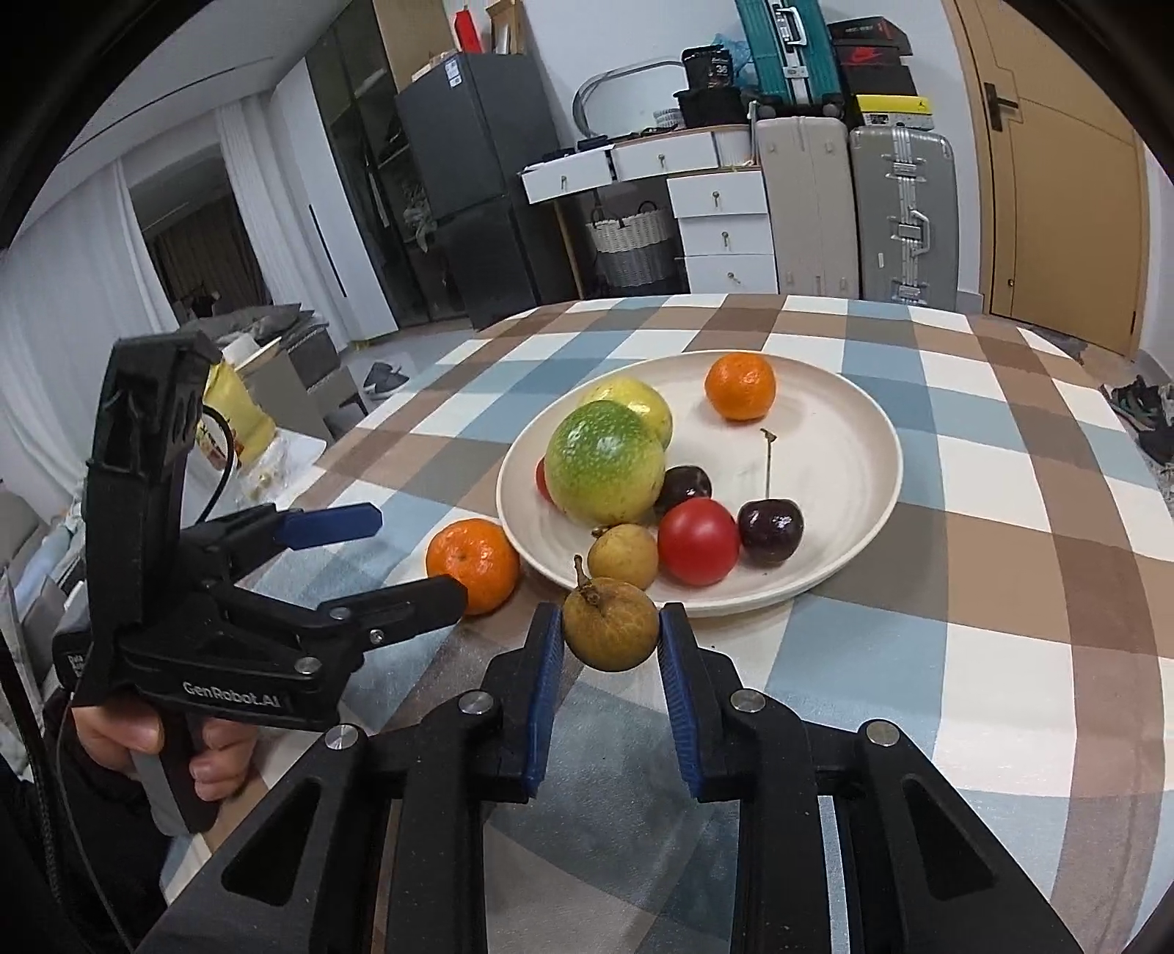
Question: Which is more compact in actual size, the speckled green fruit seen at [605, 461] or the small brown pear-like fruit seen at [609, 617]?
Answer: the small brown pear-like fruit

Question: With an aperture of 2 inches, is the gripper too narrow for the cherry tomato seen at [698, 544]? Yes or no?
Answer: no

Question: Left or right: which way does the orange seen at [475, 551] travel to reach the cherry tomato seen at [698, 544] in this shot?
Answer: right

Question: camera-relative depth of the speckled green fruit seen at [605, 461] versus the small brown pear-like fruit seen at [609, 617]: farther or closer?
Answer: farther

